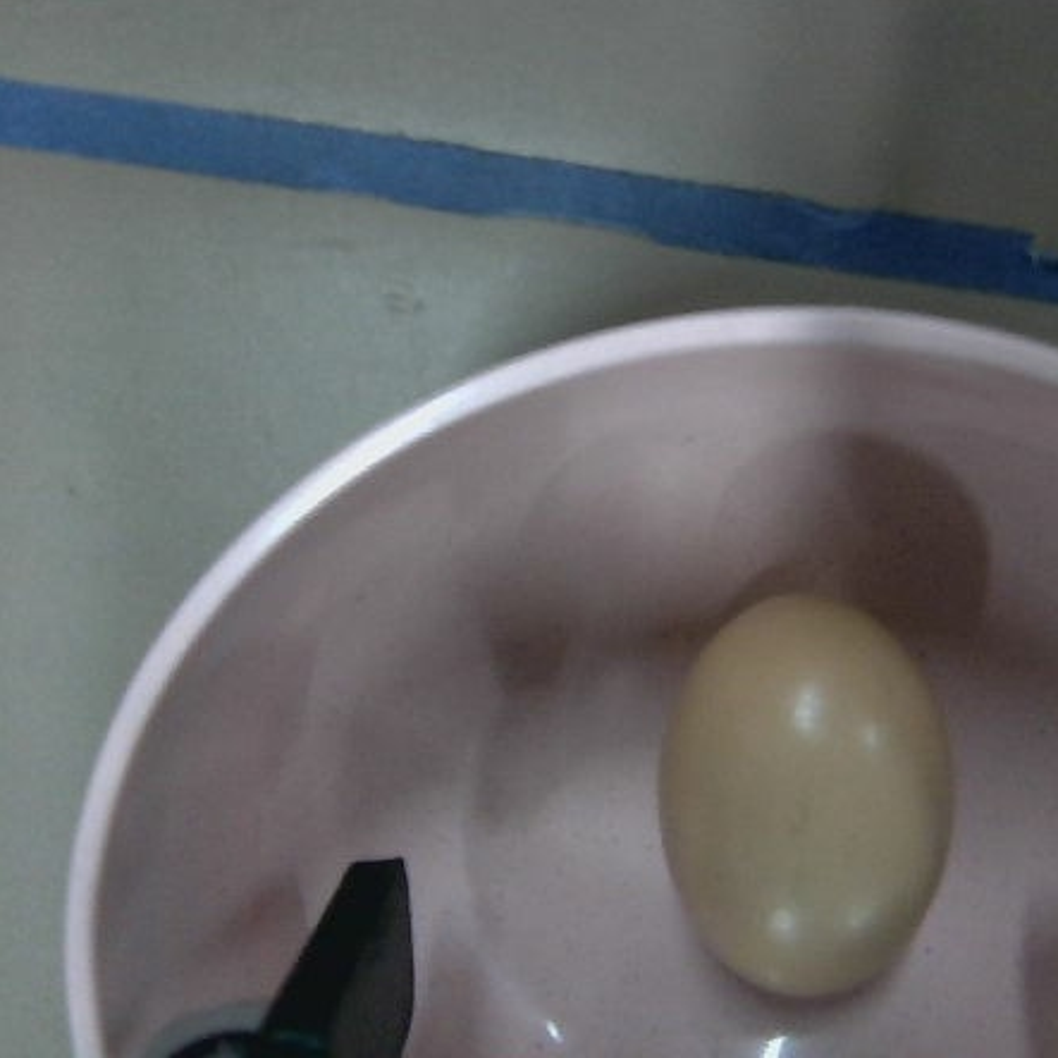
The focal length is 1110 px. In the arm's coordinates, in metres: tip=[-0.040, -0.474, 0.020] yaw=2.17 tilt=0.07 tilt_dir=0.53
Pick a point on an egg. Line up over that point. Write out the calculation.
Egg: at (808, 798)
Going straight down, the gripper lands at: (734, 886)
Error right in the picture ≈ 0.009 m
Error up in the picture ≈ 0.018 m
Picture right, in the arm's axes = (cos(yaw), sin(yaw)) = (cos(2.17), sin(2.17)) = (-0.564, 0.826)
Picture up, in the arm's axes = (-sin(yaw), cos(yaw)) = (-0.826, -0.564)
Move = error right × picture right + error up × picture up = 0.009 × (-0.564, 0.826) + 0.018 × (-0.826, -0.564) = (-0.020, -0.003) m
Target = tip + move = (-0.040, -0.474) + (-0.020, -0.003) = (-0.060, -0.477) m
Length of the move = √((-0.020)² + (-0.003)²) = 0.02022 m
Lined up before the move (within 0.02 m)? 0.02022 ≥ 0.02, so no
